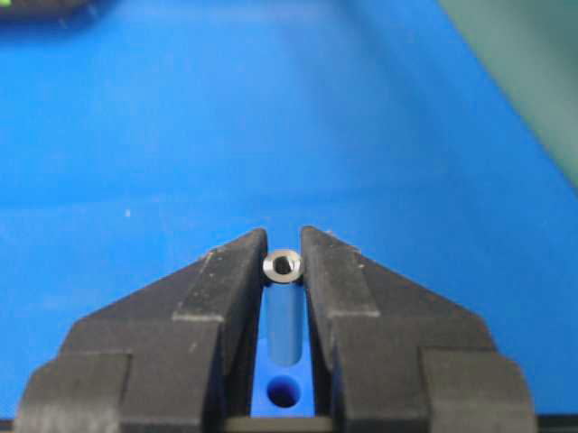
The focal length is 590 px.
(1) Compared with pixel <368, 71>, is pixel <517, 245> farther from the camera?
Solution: no
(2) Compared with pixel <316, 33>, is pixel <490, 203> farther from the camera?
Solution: no
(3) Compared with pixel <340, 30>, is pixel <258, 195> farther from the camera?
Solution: no
